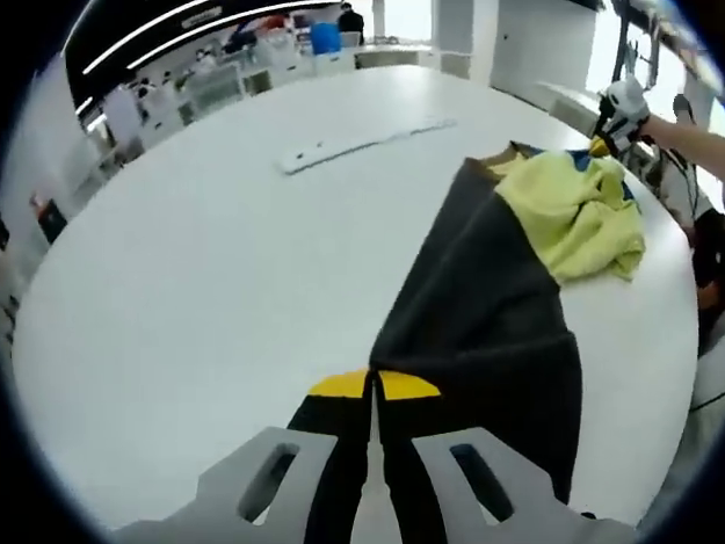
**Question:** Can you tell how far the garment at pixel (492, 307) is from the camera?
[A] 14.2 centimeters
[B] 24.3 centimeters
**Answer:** [A] 14.2 centimeters

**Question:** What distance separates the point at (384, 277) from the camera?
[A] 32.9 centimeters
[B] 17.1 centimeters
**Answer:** [B] 17.1 centimeters

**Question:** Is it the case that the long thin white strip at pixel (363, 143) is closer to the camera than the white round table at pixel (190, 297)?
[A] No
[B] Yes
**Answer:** [A] No

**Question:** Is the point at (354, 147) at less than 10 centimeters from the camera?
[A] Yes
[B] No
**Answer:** [B] No

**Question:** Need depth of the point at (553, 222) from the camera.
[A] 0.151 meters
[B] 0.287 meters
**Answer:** [A] 0.151 meters

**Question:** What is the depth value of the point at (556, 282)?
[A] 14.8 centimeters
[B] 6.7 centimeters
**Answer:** [A] 14.8 centimeters

